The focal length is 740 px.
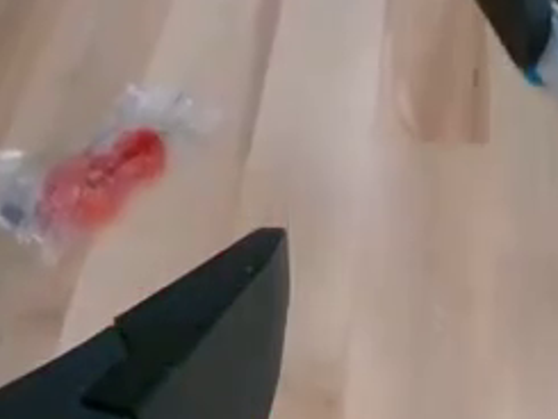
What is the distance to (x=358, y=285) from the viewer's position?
9.51 inches

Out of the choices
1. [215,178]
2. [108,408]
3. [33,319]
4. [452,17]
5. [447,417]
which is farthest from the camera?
[452,17]

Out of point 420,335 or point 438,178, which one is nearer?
point 420,335

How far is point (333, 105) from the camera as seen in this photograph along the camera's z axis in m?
0.281

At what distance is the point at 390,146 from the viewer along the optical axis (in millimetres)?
269

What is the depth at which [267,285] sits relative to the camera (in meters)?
0.095

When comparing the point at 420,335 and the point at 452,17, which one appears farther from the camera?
the point at 452,17

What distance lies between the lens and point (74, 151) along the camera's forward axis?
28.2 cm

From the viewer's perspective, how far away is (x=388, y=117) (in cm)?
27.6

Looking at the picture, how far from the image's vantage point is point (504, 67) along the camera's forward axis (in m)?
0.282

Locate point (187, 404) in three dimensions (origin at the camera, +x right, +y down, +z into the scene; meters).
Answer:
(-0.008, 0.017, 0.071)

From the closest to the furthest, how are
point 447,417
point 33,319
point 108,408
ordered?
point 108,408 < point 447,417 < point 33,319

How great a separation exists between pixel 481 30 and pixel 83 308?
18.1 centimetres

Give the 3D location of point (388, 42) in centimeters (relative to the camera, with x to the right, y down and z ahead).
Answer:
(4.4, -6.8, 29.5)

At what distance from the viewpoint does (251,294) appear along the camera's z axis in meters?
0.089

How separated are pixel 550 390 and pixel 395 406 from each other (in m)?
0.046

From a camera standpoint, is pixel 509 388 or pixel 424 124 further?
pixel 424 124

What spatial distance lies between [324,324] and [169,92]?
0.113 meters

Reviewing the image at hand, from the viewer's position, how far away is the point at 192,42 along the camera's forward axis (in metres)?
0.306

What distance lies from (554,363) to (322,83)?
0.135m

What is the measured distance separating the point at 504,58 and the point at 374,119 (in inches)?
2.39

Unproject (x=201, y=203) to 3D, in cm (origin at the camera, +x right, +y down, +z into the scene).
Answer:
(-2.5, -0.3, 26.5)

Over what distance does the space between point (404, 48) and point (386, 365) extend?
130 millimetres
